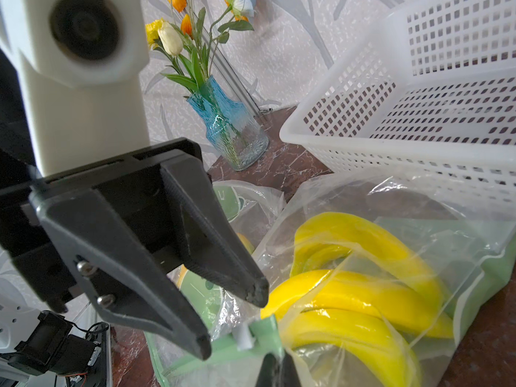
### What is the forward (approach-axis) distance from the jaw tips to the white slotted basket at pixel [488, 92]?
27.6 cm along the approach axis.

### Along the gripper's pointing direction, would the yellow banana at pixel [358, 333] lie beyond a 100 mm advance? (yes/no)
No.

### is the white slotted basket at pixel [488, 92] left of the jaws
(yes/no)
No.

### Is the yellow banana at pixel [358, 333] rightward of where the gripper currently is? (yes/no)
Yes.

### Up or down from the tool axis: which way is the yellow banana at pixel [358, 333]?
Shift down.

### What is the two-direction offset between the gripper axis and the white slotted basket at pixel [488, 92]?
Shift 25.7 cm right and 8.5 cm up.

